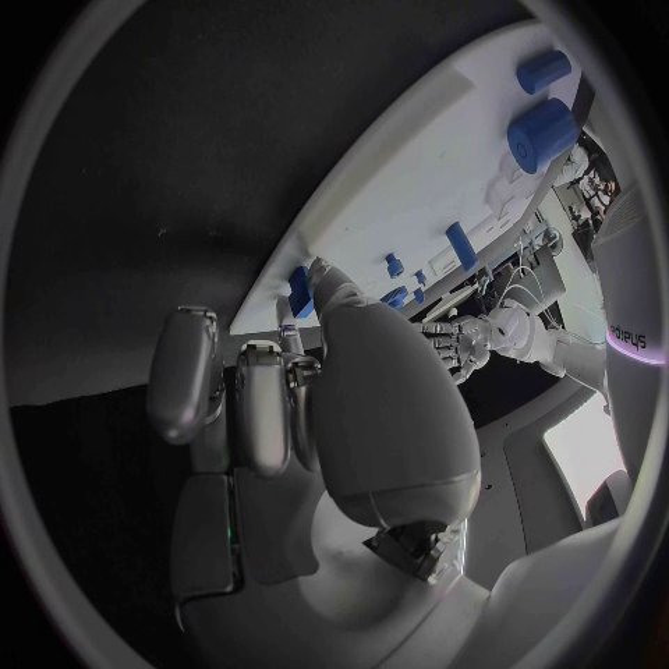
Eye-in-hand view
Q1. The point at 296,296 and the point at 262,312: how much farther off is the second one, in cm? Number only.
A1. 3.2

Q2. The point at 290,222 and the point at 301,273: how much farther off is the second one, in cm? Number only.
A2. 2.5

Q3. For this photo, is the point at 390,273 or the point at 335,219 closer to the camera?
A3. point at 335,219

Q4. Calculate the distance from the point at 223,317 to the point at 262,312. (Unit: cm) Number only.
A4. 3.5

Q5. In this picture, how far from the camera is the point at 223,317, in cm? Number only.
A5. 14.5

